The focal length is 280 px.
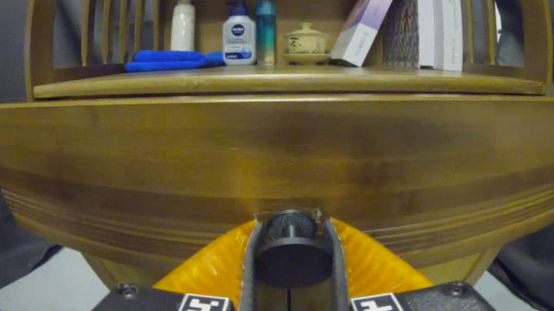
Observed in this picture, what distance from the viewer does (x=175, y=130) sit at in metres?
0.152

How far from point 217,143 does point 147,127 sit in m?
0.044

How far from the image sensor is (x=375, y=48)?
1.607ft

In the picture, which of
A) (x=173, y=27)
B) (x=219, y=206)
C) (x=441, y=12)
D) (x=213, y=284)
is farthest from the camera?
(x=173, y=27)

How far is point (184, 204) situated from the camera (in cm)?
17.3

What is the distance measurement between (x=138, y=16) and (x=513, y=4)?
1002 millimetres

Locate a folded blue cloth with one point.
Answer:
(168,59)

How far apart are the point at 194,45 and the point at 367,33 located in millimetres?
360

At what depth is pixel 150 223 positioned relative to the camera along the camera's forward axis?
182 mm

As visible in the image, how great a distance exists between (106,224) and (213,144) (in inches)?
5.20

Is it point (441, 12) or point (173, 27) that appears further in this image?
point (173, 27)

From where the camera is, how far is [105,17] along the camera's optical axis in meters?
0.303

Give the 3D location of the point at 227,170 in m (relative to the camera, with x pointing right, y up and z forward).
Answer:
(-0.029, -0.011, 0.161)

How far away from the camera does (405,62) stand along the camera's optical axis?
0.387 m

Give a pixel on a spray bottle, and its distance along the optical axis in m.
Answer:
[183,18], 0.447 m

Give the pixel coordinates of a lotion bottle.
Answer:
(237, 33)

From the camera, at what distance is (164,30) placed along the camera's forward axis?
498mm

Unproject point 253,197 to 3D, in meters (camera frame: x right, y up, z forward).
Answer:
(-0.014, -0.029, 0.167)

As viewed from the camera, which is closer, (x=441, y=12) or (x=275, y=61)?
(x=441, y=12)

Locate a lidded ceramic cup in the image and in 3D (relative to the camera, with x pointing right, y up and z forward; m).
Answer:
(305, 40), at (0.047, 0.222, 0.430)

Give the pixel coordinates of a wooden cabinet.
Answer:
[290,162]

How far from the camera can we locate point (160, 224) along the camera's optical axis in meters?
0.182
